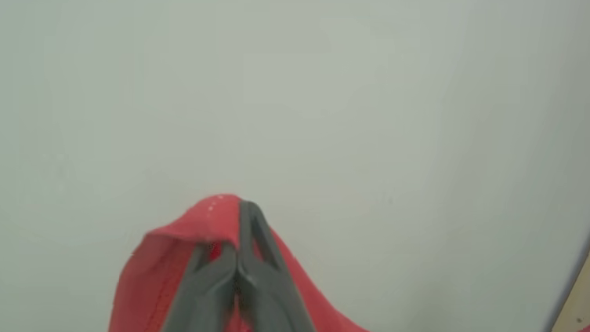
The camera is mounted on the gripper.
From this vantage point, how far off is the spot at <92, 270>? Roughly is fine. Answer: 45 cm
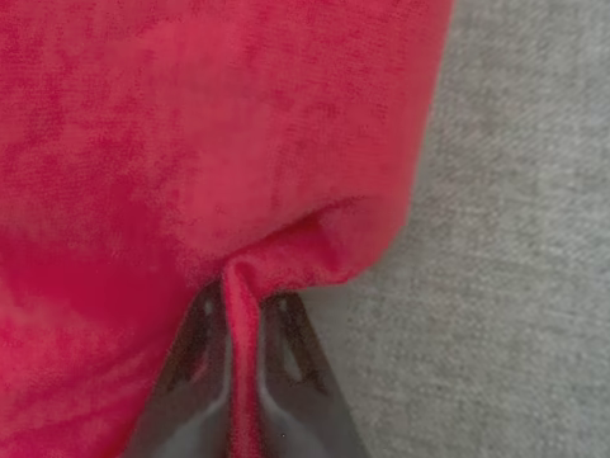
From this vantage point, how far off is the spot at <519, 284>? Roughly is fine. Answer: 10 cm
